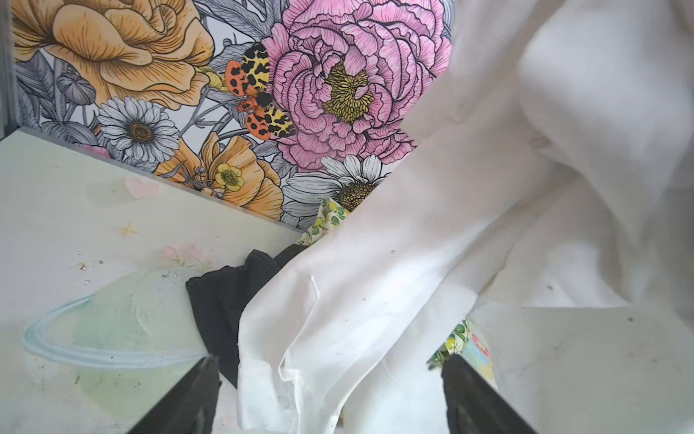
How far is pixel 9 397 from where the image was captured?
0.265 meters

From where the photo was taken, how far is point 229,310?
0.409 m

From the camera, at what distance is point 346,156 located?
0.587 metres

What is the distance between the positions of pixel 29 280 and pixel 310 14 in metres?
0.495

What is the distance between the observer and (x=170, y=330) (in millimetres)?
380

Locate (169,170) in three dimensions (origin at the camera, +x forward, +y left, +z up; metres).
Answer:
(0.548, 0.355, 0.087)

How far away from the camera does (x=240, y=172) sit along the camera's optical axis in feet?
1.885

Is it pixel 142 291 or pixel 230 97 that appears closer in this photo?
pixel 142 291

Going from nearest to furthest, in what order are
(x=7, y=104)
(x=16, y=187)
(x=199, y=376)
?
1. (x=199, y=376)
2. (x=16, y=187)
3. (x=7, y=104)

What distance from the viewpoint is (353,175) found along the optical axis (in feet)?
2.025

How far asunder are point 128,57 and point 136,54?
0.53 inches

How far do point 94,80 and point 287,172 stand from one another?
0.342 meters

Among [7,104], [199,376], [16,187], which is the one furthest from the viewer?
[7,104]

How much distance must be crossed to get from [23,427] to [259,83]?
0.480 meters

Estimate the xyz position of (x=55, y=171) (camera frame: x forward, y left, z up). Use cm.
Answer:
(42.1, 45.8, 6.7)

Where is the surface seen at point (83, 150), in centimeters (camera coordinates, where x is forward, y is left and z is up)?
(49.8, 48.6, 11.5)

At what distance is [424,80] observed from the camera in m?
0.511

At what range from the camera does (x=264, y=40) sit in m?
0.434

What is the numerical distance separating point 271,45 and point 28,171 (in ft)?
1.327

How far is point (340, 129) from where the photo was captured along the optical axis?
0.547m

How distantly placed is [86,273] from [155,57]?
313mm

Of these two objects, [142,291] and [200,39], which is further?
[200,39]
